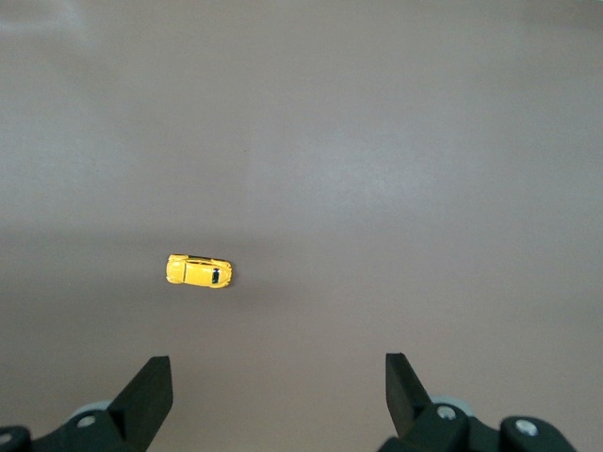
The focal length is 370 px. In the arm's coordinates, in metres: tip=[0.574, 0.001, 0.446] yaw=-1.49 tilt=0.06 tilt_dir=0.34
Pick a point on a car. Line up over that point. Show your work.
Car: at (200, 271)
Going straight down, the gripper lands at: (298, 247)
Error right in the picture ≈ -0.155 m
Error up in the picture ≈ -0.033 m
Picture right, in the arm's axes = (cos(yaw), sin(yaw)) = (cos(-1.49), sin(-1.49)) = (0.081, -0.997)
Picture up, in the arm's axes = (-sin(yaw), cos(yaw)) = (0.997, 0.081)
Move = error right × picture right + error up × picture up = -0.155 × (0.081, -0.997) + (-0.033) × (0.997, 0.081) = (-0.045, 0.152) m
Goal = tip + move = (0.574, 0.001) + (-0.045, 0.152) = (0.529, 0.153) m
Length of the move = √((-0.045)² + 0.152²) = 0.159 m
Lined up already (within 0.02 m)? 0.159 ≥ 0.02, so no
